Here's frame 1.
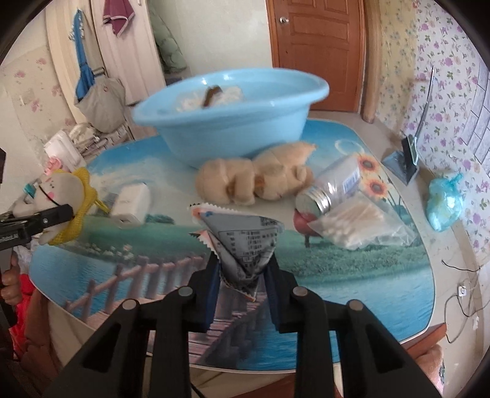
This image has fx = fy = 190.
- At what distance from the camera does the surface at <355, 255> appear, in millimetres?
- 137 mm
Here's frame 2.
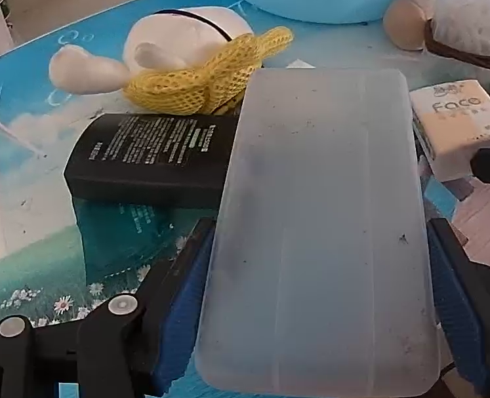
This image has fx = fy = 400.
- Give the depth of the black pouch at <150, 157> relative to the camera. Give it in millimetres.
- 194 mm
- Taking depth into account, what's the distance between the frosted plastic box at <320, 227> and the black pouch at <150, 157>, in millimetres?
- 110 mm
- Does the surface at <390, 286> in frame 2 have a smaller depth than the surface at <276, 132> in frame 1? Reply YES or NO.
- YES
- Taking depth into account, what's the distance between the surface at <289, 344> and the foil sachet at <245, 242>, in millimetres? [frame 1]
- 82 mm
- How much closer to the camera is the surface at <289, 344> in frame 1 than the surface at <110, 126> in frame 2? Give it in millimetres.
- 111 mm
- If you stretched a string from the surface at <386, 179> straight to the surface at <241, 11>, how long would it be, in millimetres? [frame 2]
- 251 mm
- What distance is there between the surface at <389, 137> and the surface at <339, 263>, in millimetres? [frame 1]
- 1729 mm
